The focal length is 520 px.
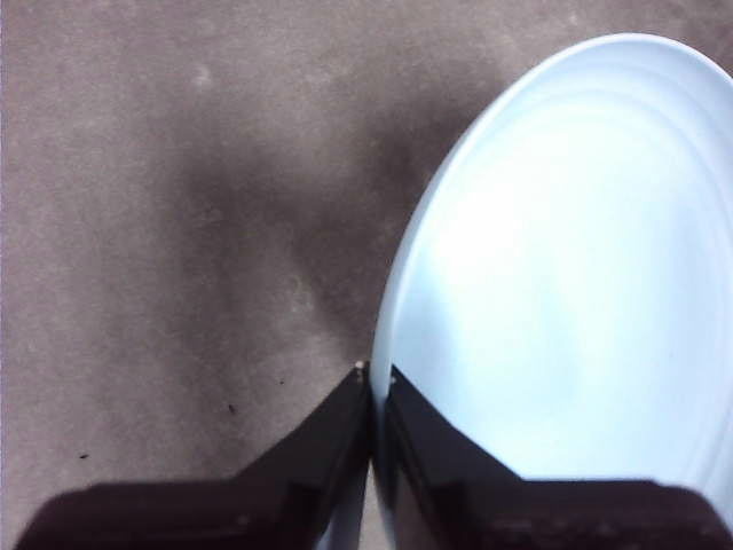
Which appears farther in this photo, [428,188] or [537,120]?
[537,120]

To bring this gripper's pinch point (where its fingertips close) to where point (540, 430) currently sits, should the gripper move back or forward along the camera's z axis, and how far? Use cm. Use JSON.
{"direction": "forward", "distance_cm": 4.4}

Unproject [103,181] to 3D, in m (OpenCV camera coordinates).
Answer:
(-0.156, -0.054, 0.301)

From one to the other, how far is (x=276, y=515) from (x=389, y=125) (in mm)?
304

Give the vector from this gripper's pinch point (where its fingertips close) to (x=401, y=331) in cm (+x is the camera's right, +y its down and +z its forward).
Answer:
(0.7, -1.1, 1.3)

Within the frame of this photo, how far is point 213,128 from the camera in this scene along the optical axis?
0.317m

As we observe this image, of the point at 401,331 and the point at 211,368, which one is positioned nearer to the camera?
the point at 401,331

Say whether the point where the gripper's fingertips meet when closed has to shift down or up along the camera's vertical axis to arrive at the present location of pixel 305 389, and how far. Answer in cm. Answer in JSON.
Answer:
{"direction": "down", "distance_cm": 3.5}

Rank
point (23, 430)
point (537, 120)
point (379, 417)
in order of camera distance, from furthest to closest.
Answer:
point (23, 430)
point (537, 120)
point (379, 417)

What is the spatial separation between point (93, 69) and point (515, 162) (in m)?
0.280

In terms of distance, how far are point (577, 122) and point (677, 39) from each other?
284 mm

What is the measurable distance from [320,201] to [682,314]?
0.646 feet

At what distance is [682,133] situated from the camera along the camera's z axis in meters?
0.189

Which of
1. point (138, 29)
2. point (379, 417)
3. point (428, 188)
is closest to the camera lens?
point (379, 417)

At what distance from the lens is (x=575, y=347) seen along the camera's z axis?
0.601 feet

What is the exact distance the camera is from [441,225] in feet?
0.498

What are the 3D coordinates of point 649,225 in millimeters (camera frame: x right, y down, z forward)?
(102, -19, 194)

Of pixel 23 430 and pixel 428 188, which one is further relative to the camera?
pixel 23 430

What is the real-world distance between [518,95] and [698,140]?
3.34 inches

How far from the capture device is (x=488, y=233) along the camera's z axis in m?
0.161

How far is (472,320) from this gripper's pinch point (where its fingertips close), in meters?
0.045

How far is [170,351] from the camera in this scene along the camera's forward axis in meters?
0.281

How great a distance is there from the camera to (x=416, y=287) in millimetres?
149

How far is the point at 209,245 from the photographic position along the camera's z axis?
0.298m

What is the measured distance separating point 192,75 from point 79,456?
0.227m

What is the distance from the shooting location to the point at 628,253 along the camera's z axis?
0.191 meters

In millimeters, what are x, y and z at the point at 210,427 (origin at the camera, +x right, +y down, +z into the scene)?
(-86, 80, 273)
